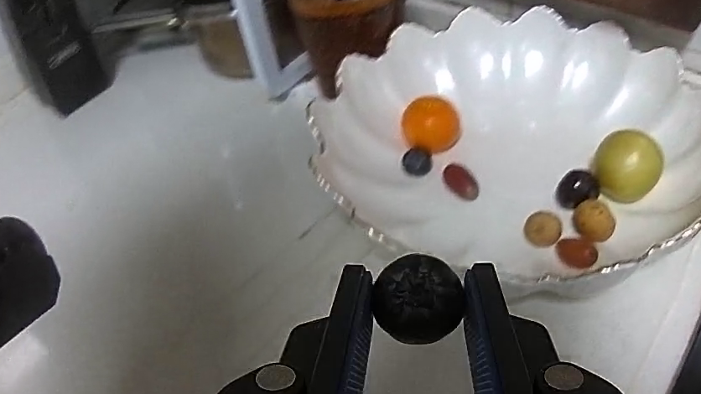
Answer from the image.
The orange fruit near x=432, y=123 is offset from the green fruit near x=629, y=165, in the camera's directions, by 12.4cm to the left, 2.8cm up and 6.8cm forward.
In image terms, the vertical direction the bumpy black berry must move to reach the green fruit near x=629, y=165 is up.
Left/right direction to push the green fruit near x=629, y=165 to the blueberry: left.
